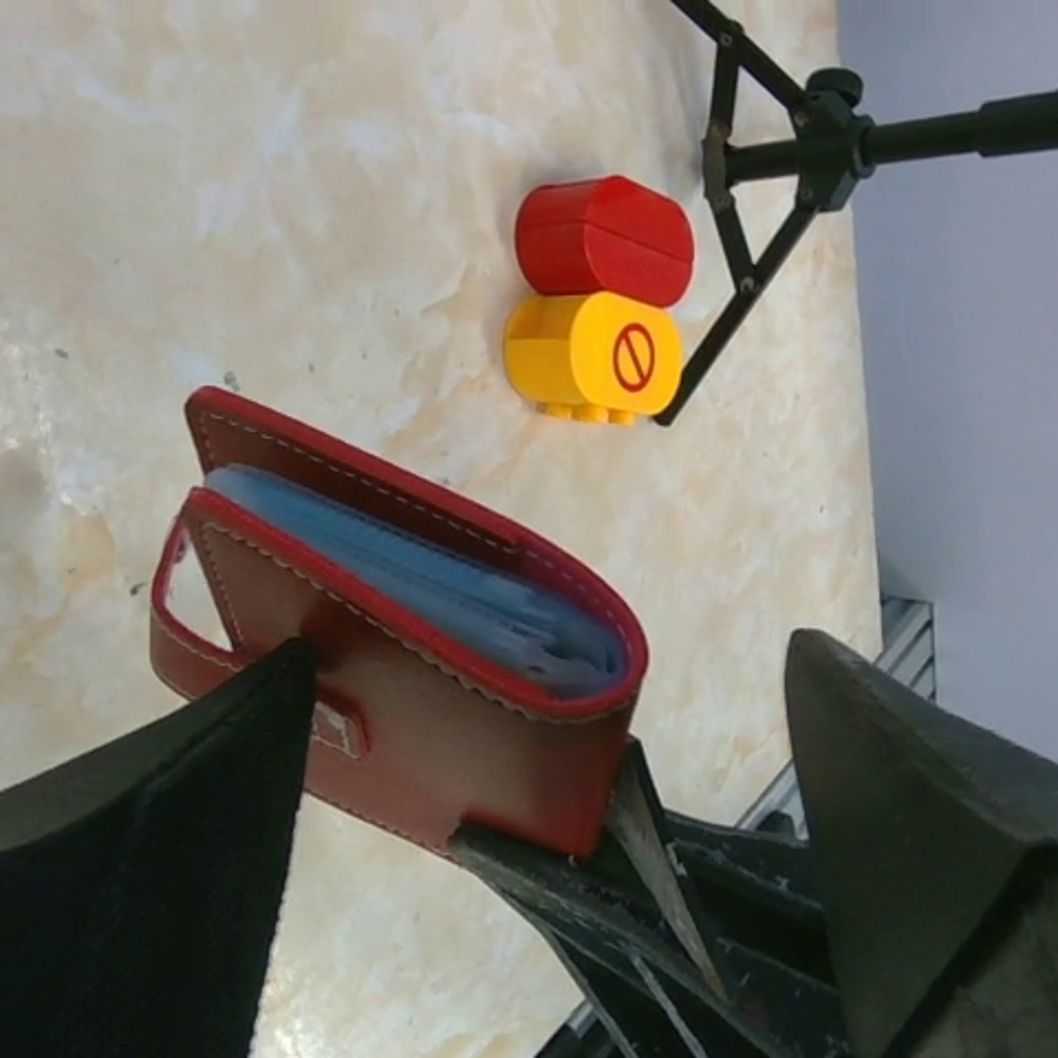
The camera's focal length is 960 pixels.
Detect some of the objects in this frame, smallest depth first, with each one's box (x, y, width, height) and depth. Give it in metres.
red toy block: [516, 176, 178, 133]; 0.320 m
yellow toy block: [503, 291, 180, 134]; 0.322 m

